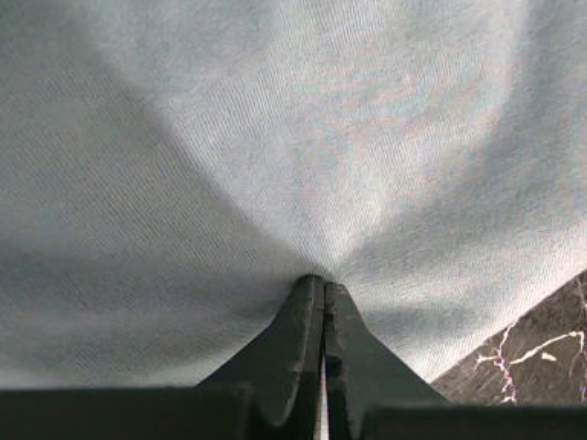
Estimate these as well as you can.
In this image, the depth of the spot at x=77, y=182 is roughly 10.9 centimeters.
Along the camera's viewing axis, the spot at x=390, y=168 is 13.8 centimeters out.
From the lens, the spot at x=330, y=0 is about 11.1 centimeters away.
The distance from the camera to the spot at x=72, y=321 is 12.1 centimeters.
The distance from the camera to the spot at x=572, y=379 comes out to 24.4 centimeters.
The depth of the spot at x=451, y=219 is 14.9 centimeters.
